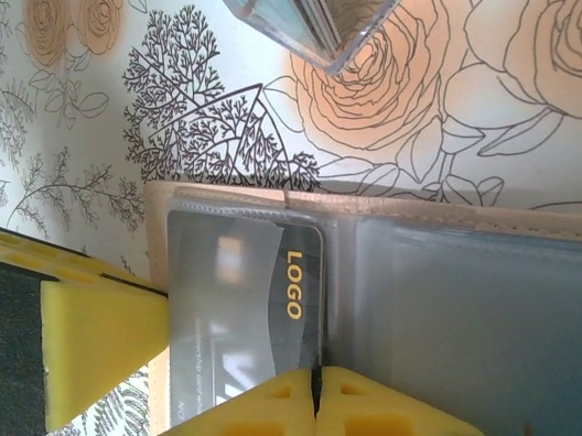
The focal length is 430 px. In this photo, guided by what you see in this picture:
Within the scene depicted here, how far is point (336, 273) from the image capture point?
0.310 feet

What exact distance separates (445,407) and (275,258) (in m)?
0.048

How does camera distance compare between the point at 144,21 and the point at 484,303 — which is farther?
the point at 144,21

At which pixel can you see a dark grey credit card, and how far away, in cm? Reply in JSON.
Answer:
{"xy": [243, 294], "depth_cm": 10.9}

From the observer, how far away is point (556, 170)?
2.67 inches

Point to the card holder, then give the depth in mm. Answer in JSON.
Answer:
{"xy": [505, 327], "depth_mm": 74}

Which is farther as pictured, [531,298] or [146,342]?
[146,342]

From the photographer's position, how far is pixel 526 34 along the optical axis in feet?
0.224

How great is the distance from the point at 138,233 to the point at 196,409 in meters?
0.060

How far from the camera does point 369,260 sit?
90mm

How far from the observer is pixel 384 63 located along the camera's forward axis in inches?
3.33

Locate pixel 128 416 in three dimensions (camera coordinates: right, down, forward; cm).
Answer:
(-6.4, 7.8, 16.8)

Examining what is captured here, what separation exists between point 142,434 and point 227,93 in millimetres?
131

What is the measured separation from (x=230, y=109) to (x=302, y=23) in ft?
0.142

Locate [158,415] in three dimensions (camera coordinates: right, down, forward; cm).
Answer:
(-4.7, 7.0, 15.3)

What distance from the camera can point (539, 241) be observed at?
7.0cm

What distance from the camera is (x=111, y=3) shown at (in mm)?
142

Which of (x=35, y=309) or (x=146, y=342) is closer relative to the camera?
(x=35, y=309)

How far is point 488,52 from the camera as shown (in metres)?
0.072
